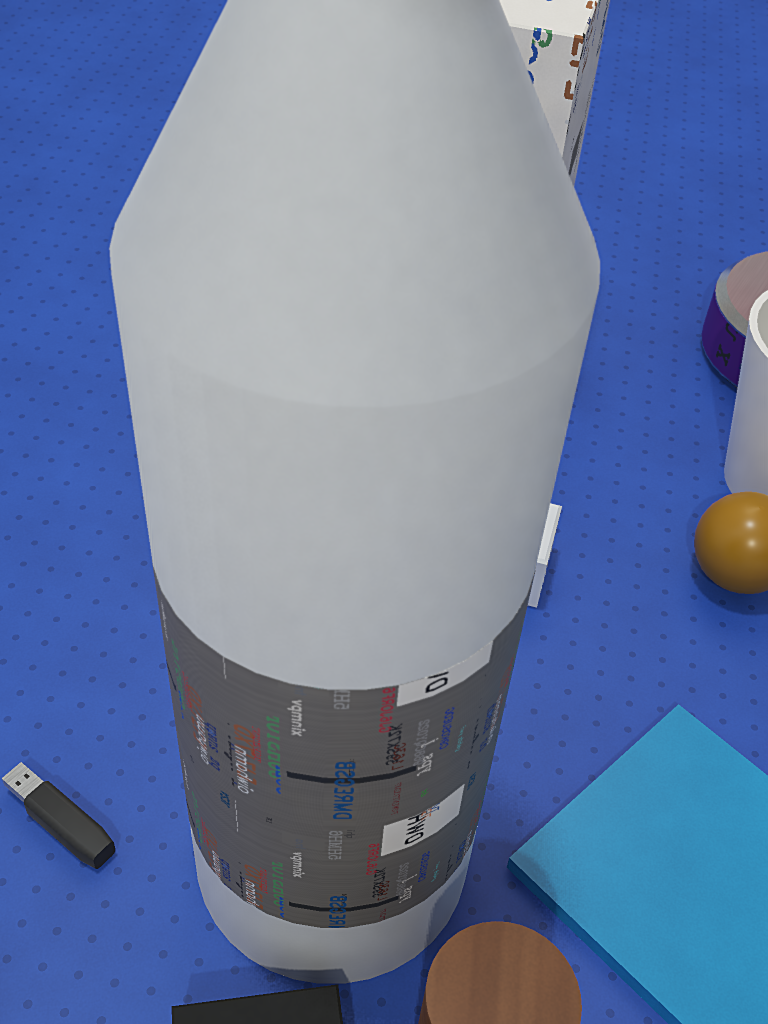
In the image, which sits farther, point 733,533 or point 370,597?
point 733,533

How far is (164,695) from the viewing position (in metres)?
0.419

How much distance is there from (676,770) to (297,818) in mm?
171

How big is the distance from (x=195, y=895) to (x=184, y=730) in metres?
0.104

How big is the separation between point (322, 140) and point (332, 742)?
0.437 feet

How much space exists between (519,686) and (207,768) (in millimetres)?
170

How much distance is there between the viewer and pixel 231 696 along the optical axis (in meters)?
0.253

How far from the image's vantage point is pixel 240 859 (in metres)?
0.309

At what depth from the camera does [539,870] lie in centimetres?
37.4

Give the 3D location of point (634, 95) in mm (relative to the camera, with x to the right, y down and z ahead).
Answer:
(158, -262, 741)

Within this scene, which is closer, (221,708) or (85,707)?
(221,708)

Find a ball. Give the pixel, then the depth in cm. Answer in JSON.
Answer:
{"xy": [735, 542], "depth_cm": 44.0}

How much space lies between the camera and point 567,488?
1.642 feet

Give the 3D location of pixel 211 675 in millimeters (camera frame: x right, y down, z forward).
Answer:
(-37, 35, 253)

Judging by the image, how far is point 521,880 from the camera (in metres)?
0.378

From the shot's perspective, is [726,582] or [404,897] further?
[726,582]

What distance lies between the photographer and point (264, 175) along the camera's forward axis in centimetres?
17.4

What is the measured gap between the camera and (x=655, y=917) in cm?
36.5
